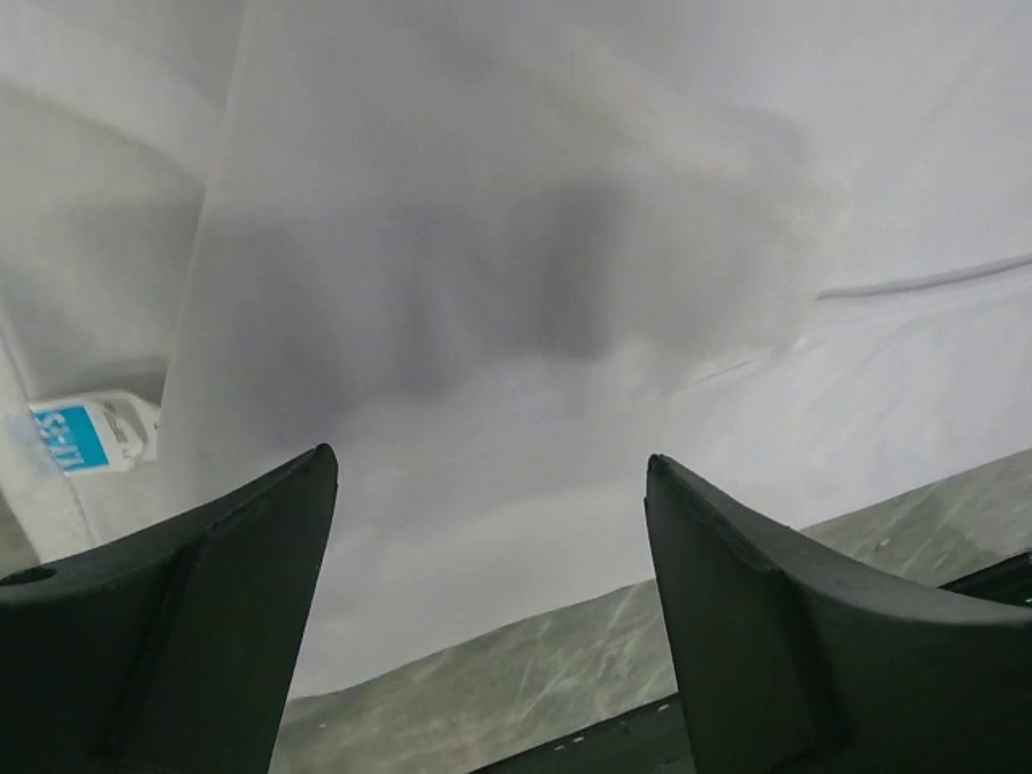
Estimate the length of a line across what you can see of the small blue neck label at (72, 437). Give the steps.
True size ≈ 1.1 cm
Edge pixels: (50, 448), (94, 428)
Apparent size = √((94 − 50)² + (448 − 428)²) = 48 px
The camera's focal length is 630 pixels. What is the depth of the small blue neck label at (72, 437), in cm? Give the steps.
Depth = focal length × true size / apparent size = 630 × 1.1 / 48 = 14.4 cm
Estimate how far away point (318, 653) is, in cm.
21.8
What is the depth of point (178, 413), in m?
0.152
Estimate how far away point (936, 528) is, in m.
0.362
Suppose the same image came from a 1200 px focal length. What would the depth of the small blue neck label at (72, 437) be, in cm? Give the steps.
Depth = focal length × true size / apparent size = 1200 × 1.1 / 48 = 27.5 cm
